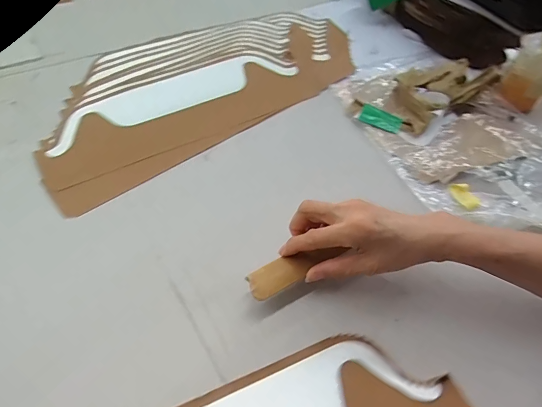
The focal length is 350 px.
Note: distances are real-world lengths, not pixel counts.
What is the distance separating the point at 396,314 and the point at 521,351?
0.393ft

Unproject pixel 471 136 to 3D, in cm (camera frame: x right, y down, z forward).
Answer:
(29.0, -9.7, 51.2)

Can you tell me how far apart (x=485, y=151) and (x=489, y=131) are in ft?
0.192

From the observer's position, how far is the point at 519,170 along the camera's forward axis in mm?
476

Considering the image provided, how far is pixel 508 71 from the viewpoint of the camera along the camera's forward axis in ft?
1.777

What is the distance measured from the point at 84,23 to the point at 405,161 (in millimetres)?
617

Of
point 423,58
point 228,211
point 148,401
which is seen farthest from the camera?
point 423,58

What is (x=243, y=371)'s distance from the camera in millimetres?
313

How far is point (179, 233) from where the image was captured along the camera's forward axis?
400 millimetres

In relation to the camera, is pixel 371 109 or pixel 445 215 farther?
pixel 371 109

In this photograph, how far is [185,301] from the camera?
35.0 cm

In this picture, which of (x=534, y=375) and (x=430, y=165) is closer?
(x=534, y=375)

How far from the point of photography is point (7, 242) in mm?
378

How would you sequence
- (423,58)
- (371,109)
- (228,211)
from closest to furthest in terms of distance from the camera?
(228,211) < (371,109) < (423,58)

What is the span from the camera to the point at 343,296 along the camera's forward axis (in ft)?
1.186

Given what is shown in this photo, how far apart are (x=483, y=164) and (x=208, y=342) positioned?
1.368 feet

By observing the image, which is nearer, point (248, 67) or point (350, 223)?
point (350, 223)

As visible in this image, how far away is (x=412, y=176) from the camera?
0.461 m

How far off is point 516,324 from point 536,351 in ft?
0.091

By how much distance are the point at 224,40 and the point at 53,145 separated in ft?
1.100

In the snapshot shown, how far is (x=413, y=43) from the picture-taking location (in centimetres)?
66.8

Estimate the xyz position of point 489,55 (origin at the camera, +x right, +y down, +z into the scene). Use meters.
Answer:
(0.386, -0.261, 0.626)

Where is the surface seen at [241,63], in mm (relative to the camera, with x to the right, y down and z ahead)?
(-49, -231, 579)
